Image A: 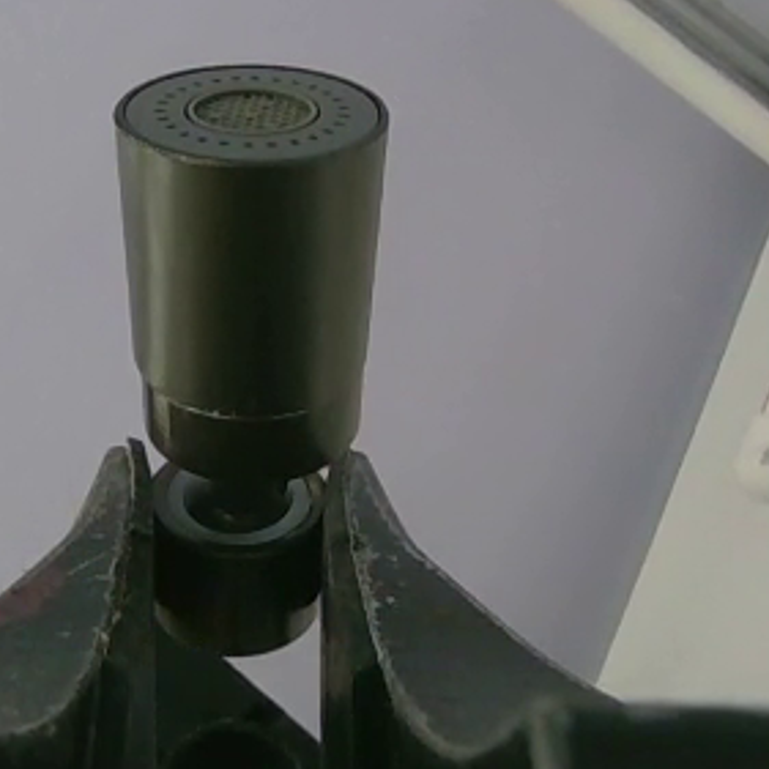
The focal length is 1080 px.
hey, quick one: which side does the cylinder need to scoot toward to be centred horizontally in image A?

right

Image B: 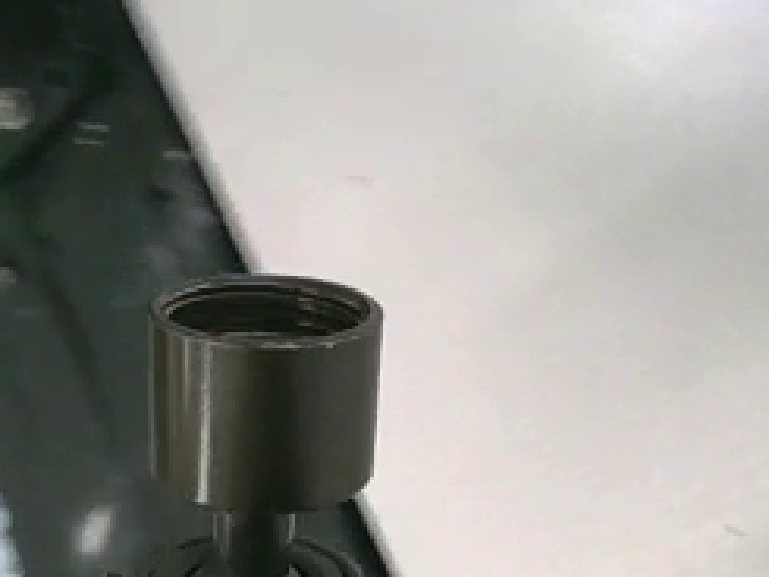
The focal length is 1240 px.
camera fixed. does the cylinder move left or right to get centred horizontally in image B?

right

